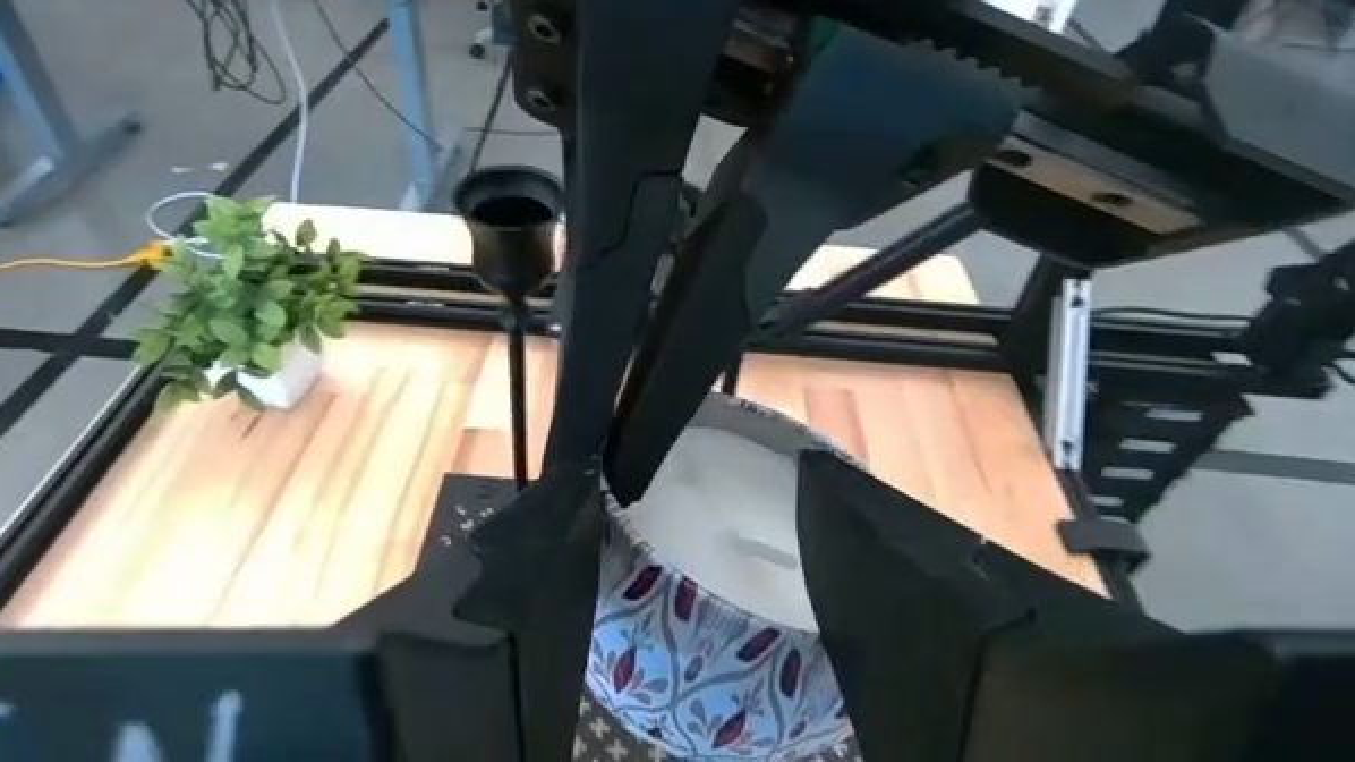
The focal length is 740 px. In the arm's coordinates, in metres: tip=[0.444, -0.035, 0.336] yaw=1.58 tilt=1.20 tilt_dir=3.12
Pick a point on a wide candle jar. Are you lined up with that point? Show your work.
Wide candle jar: pixel (701, 627)
Going straight down, the gripper lands at: (693, 544)
Offset right in the image: about 0.000 m
Offset up in the image: about -0.016 m
Image right, in the arm's axes = (cos(yaw), sin(yaw)) = (cos(1.58), sin(1.58)) = (-0.009, 1.000)
Image up, in the arm's axes = (-sin(yaw), cos(yaw)) = (-1.000, -0.009)
Move = offset right * image right + offset up * image up = 0.000 * (-0.009, 1.000) + (-0.016) * (-1.000, -0.009) = (0.016, 0.000) m
New position = tip + move = (0.444, -0.035) + (0.016, 0.000) = (0.460, -0.035) m
Length of the move = sqrt(0.016^2 + 0.000^2) = 0.016 m
Lined up (within 0.02 m)? 0.016 < 0.02, so yes
